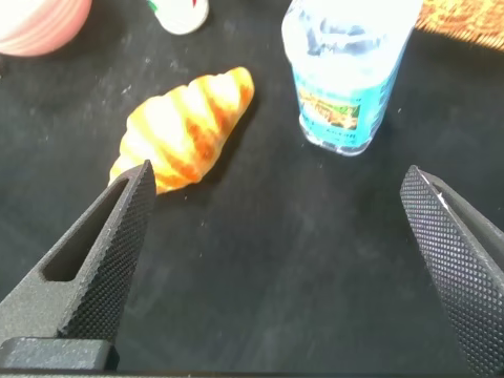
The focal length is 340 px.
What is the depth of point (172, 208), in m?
0.292
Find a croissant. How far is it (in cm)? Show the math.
Location: (186, 125)
Edge pixels: (141, 103), (222, 149)
Size in pixels = √((222 - 141)² + (149 - 103)²) = 93 px
True size ≈ 7.5 cm
Distance = focal length × true size / size in pixels = 340 × 7.5 / 93 = 27.4 cm
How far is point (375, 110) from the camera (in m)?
0.200
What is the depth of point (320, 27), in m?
0.160
